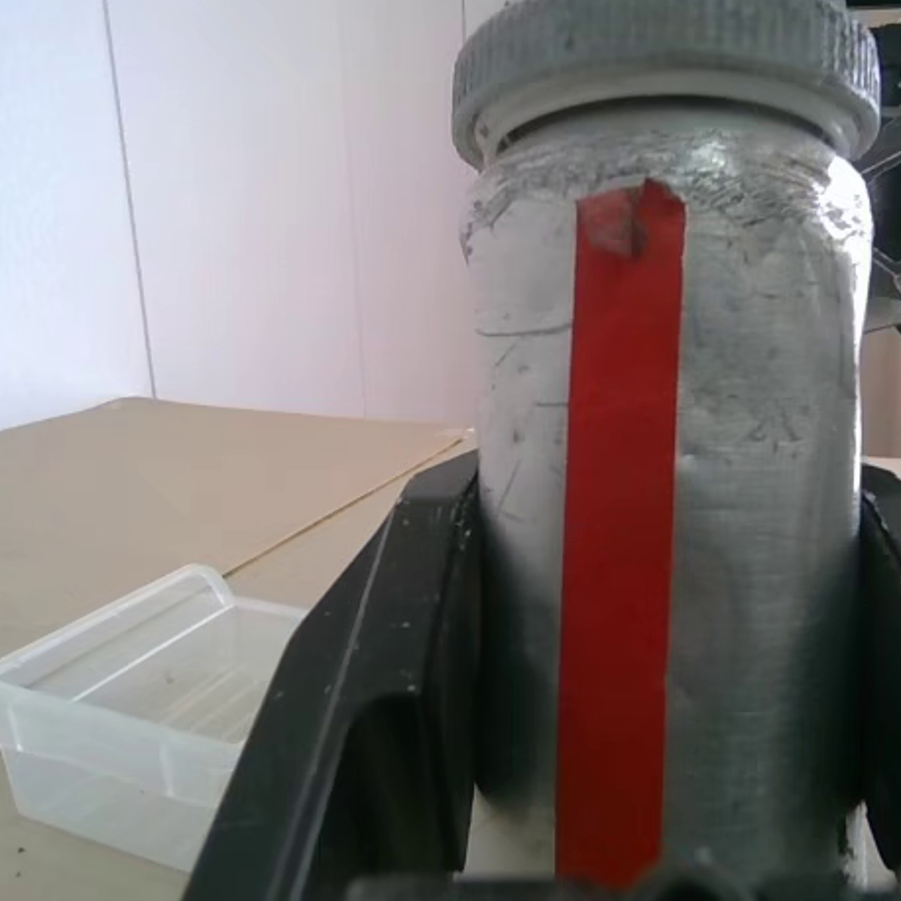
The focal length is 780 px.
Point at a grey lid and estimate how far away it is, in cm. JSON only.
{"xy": [654, 34], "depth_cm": 6.4}
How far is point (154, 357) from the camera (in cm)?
80.8
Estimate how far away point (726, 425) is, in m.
0.07
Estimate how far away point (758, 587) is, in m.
0.07
